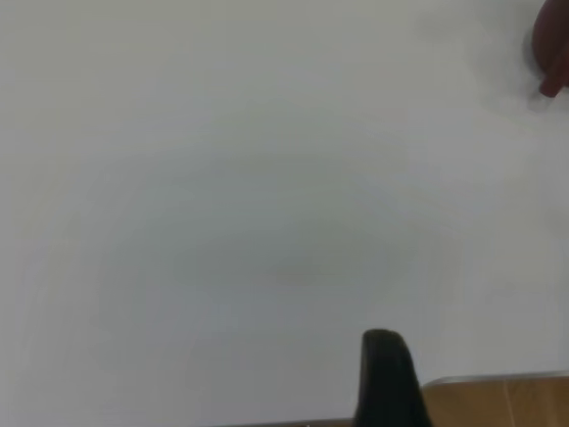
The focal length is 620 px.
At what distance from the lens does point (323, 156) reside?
0.54 meters

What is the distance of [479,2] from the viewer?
0.61 metres

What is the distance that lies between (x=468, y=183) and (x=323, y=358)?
19.2 cm

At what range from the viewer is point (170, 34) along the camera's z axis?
1.961ft

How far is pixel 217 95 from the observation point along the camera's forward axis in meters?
0.57

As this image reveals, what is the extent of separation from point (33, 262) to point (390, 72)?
34.8 centimetres

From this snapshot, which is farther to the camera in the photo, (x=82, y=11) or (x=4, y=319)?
(x=82, y=11)

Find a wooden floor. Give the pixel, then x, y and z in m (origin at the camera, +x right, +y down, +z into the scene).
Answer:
(522, 418), at (0.443, 0.383, 1.168)

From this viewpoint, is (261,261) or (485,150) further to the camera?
(485,150)

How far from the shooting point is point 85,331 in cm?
47.2

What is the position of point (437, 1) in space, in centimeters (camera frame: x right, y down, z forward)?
(14.6, -20.3, 60.9)

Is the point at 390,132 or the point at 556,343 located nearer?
the point at 556,343

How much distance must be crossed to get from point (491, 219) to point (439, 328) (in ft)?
0.34

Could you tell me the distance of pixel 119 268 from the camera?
494 mm

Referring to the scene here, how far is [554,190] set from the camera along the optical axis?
1.701 ft

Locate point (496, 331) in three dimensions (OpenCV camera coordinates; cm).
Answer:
(15.8, 8.8, 46.7)

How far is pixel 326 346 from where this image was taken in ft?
1.51

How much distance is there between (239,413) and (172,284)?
112 millimetres
